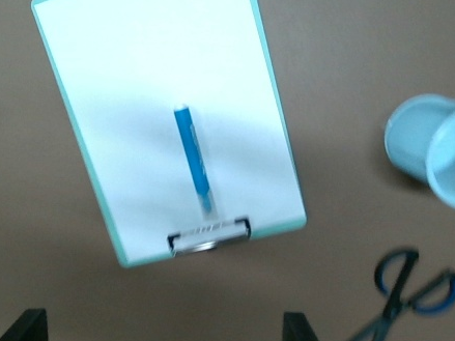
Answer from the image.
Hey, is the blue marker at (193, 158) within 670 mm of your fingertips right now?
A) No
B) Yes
B
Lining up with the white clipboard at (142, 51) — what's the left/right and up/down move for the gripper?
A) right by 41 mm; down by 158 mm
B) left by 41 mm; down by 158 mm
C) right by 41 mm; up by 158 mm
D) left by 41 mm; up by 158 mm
D
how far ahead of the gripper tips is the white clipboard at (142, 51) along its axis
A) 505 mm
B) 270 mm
B
